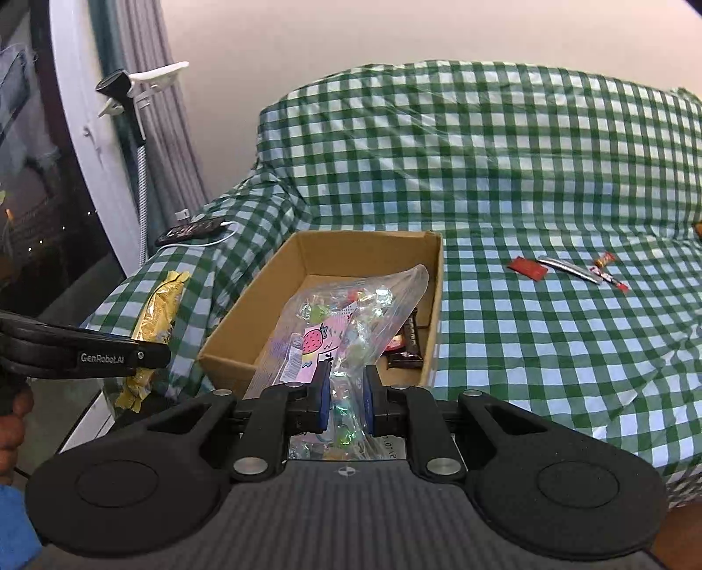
What's the range from the camera to the spot at pixel (x=286, y=50)? 83.0 cm
The spot at pixel (x=430, y=101) closer than the spot at pixel (x=223, y=284)? Nope
Which is nearer to the camera, would you say: the spot at pixel (x=136, y=166) or the spot at pixel (x=446, y=44)? The spot at pixel (x=446, y=44)
Where along the depth axis is the spot at pixel (x=410, y=256), counting from the camera? 59.5 cm
How far is the spot at pixel (x=446, y=44) from the spot at pixel (x=136, y=166)? 104.5 cm
How far are the spot at pixel (x=430, y=101) and the spot at pixel (x=286, y=50) from each other? 51.9 cm
How far off is the spot at pixel (x=584, y=322) from whoever took this picture? 48.0 cm
